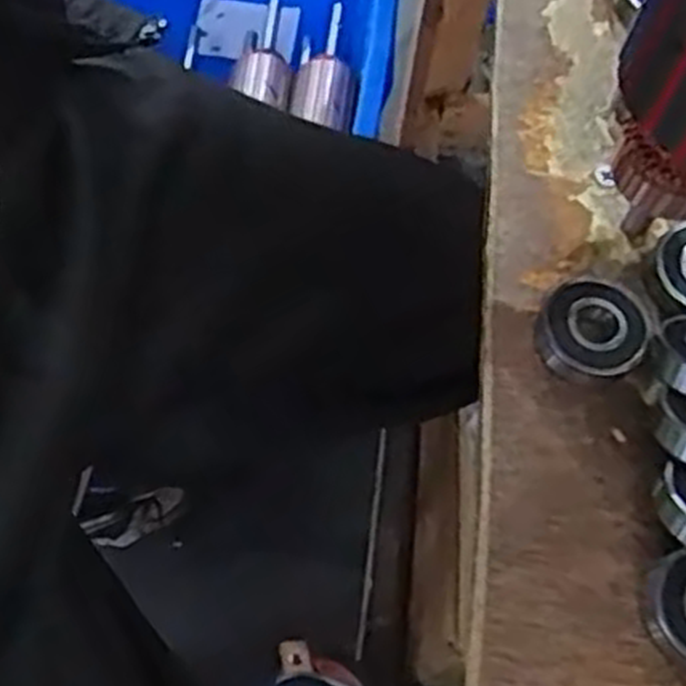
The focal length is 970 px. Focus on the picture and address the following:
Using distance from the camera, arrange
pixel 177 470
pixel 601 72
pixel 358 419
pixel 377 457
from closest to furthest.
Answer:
1. pixel 601 72
2. pixel 358 419
3. pixel 177 470
4. pixel 377 457

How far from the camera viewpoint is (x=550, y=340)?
284 millimetres

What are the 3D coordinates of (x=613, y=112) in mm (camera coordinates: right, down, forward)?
(90, -77, 327)

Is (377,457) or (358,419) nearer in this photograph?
(358,419)

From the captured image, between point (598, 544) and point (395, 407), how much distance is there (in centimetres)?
34.2

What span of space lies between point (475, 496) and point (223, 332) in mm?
288

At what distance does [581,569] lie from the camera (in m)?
0.27

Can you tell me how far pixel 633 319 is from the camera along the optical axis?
0.29 m

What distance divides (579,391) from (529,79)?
0.11 m

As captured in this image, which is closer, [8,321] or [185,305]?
[8,321]

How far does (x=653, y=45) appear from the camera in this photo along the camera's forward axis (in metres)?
0.23

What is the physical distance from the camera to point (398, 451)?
0.92 metres

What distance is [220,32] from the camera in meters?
0.90

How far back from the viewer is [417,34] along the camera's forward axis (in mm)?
892

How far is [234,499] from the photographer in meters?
0.95

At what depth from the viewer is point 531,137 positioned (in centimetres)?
32.2

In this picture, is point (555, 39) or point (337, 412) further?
point (337, 412)

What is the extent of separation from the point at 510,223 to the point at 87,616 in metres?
0.23

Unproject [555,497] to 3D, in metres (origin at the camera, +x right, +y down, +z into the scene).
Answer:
(0.058, 0.042, 0.273)

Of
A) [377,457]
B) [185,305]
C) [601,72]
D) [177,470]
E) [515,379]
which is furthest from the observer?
[377,457]

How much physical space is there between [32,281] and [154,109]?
127 millimetres

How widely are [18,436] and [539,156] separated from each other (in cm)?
20.5

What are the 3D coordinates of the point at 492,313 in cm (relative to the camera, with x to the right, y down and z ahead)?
(4.5, -0.9, 29.5)
